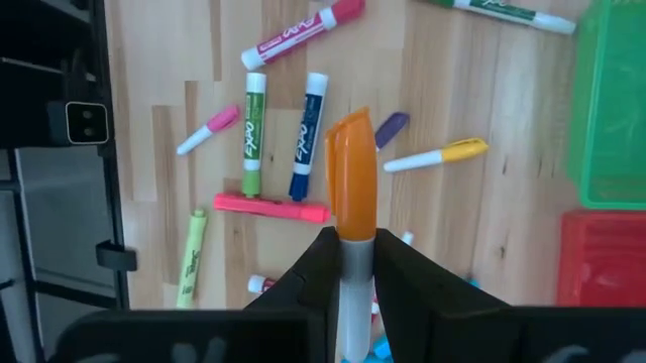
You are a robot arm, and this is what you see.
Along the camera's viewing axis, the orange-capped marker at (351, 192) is 0.093 m out.
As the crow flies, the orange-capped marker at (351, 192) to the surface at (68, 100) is 0.366 m.
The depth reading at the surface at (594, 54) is 0.210 m.
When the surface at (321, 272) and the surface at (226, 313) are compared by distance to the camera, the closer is the surface at (226, 313).
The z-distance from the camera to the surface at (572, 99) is 0.256 m.
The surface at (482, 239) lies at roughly 0.294 m from the camera.
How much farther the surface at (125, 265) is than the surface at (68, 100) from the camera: 0.069 m.
